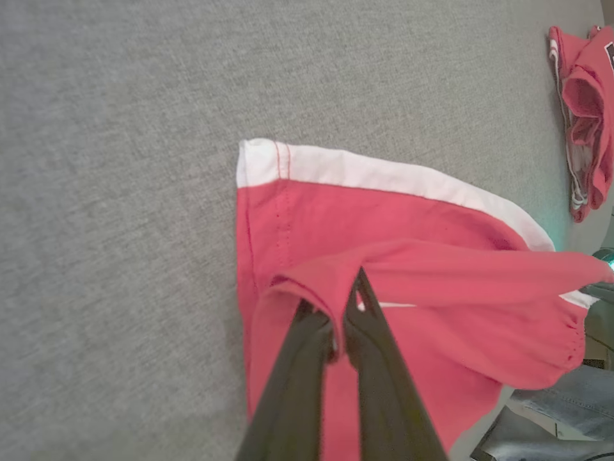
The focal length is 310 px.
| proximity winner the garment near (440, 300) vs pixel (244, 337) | Pixel (244, 337) |
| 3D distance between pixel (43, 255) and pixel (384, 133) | 155mm |
